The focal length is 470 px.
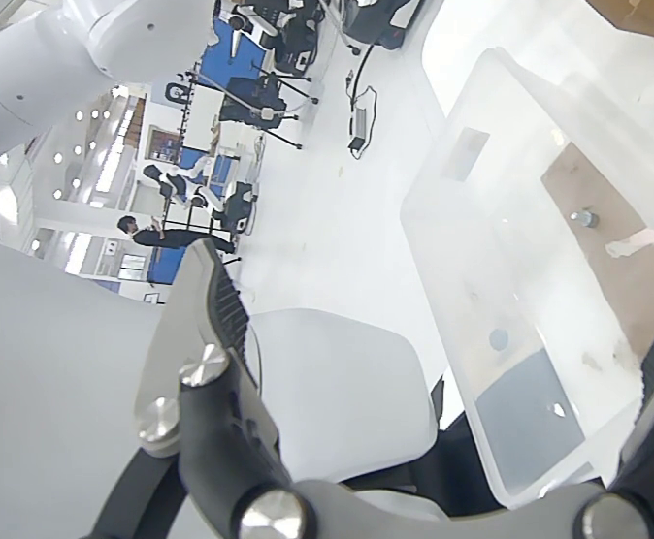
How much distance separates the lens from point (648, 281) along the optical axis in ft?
0.955

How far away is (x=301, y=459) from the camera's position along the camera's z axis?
0.427 m

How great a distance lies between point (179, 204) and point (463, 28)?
4760 millimetres

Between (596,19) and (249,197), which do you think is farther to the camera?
(249,197)

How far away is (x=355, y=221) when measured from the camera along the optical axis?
2.779m

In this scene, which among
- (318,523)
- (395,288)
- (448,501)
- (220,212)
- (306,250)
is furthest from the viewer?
(220,212)

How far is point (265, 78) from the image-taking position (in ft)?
12.612

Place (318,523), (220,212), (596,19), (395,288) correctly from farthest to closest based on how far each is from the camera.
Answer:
(220,212) > (395,288) > (596,19) > (318,523)

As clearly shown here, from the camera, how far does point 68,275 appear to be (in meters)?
0.445

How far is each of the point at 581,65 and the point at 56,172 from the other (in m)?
6.031

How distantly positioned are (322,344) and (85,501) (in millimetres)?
226

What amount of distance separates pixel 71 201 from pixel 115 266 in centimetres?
87.2

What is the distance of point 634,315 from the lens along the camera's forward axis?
299mm

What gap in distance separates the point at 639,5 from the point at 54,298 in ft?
1.608

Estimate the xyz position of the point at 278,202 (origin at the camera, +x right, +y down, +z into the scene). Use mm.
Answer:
(-398, -616, 4380)

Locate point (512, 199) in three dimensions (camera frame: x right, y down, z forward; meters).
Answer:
(0.190, -0.070, 0.442)

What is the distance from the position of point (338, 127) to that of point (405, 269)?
155.2 centimetres

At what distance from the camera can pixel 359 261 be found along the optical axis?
264.4 cm

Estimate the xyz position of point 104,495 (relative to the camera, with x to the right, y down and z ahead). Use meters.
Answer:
(-0.154, 0.159, 0.374)

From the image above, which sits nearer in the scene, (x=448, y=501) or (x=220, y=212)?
(x=448, y=501)

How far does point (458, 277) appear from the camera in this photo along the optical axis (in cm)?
42.7

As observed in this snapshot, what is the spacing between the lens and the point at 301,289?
11.345ft
